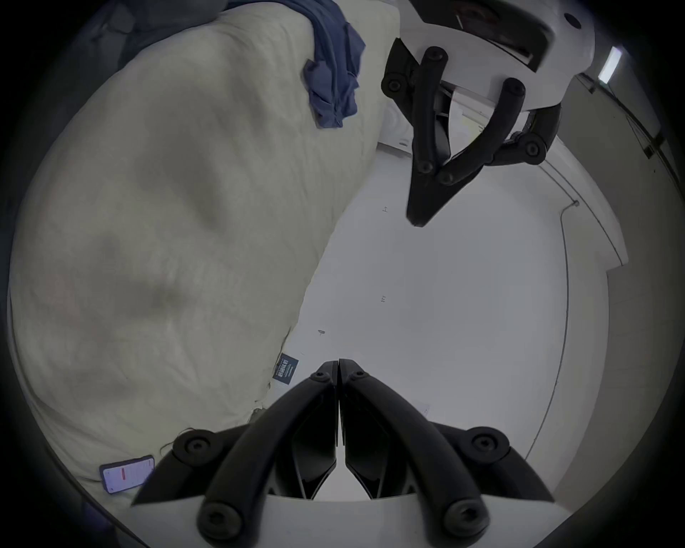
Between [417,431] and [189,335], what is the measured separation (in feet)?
1.307

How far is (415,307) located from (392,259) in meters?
0.357

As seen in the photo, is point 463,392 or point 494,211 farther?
point 494,211

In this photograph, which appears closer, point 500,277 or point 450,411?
point 450,411

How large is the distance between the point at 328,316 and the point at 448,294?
84.6 cm

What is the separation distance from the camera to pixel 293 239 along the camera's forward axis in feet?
2.088

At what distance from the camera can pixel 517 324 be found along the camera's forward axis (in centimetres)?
125.8

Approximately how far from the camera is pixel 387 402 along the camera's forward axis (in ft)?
0.211

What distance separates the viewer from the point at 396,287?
4.255 feet

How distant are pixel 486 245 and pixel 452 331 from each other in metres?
0.796

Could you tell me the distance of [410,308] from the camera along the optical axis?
1.263 metres

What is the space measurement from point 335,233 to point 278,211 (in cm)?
91.3

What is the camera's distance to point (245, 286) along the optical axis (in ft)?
1.479

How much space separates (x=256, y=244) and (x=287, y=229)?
0.467ft

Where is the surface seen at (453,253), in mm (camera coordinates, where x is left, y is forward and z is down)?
(-839, 1385, -162)

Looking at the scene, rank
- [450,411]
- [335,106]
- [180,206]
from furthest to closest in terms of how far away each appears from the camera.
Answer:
[450,411], [335,106], [180,206]

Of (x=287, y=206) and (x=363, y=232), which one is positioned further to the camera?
(x=363, y=232)

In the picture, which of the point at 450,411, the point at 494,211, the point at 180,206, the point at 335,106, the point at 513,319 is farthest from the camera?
the point at 494,211

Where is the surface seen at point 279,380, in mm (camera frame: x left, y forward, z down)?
(391, 1103, 653)

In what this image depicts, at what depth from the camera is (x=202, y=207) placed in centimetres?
24.0

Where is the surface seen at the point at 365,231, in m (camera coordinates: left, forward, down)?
(-0.157, 1.388, -0.303)

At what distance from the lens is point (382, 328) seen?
4.013ft

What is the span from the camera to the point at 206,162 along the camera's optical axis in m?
0.207
